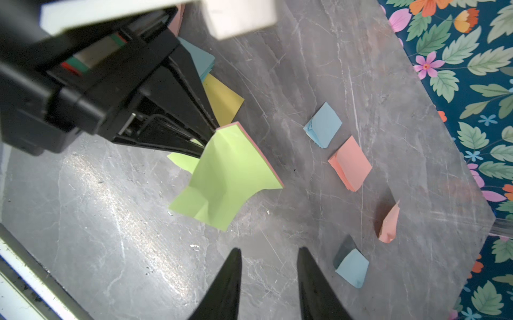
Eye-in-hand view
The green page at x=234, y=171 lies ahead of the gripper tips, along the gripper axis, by 64 millimetres.
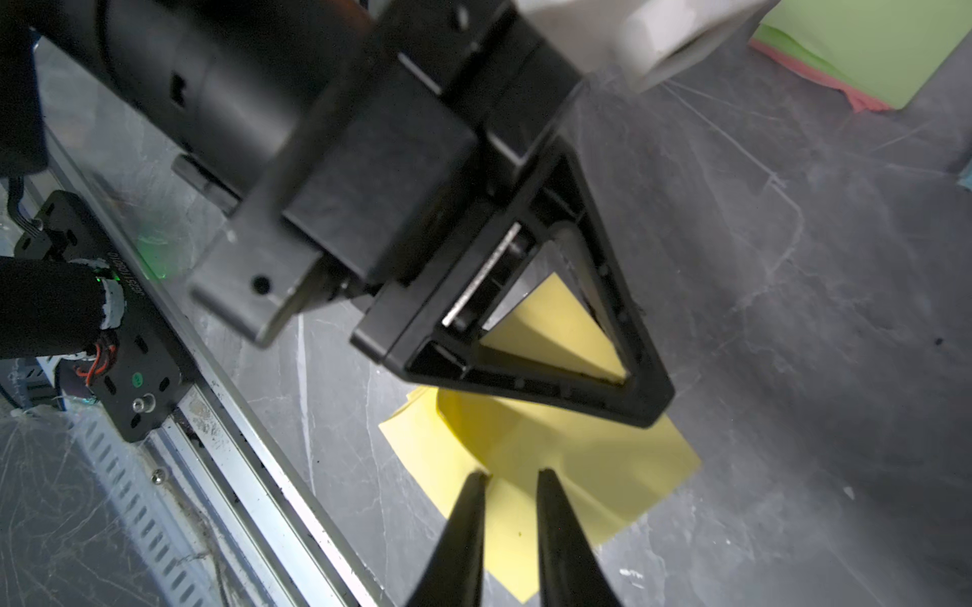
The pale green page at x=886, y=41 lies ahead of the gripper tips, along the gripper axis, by 137 millimetres.
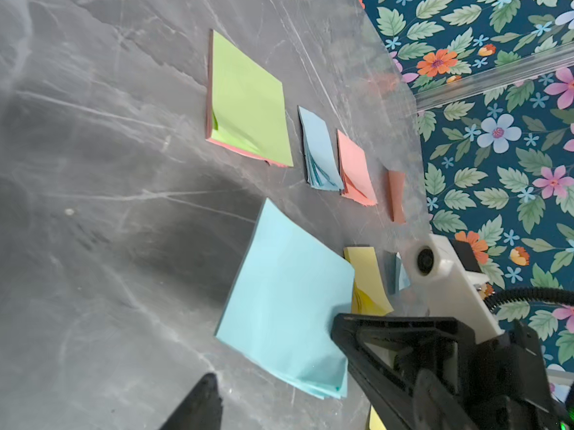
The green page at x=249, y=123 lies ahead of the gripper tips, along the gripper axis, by 172 millimetres.
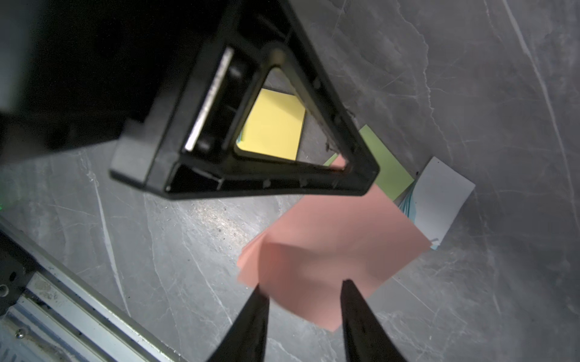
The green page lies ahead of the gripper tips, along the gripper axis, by 129 millimetres.
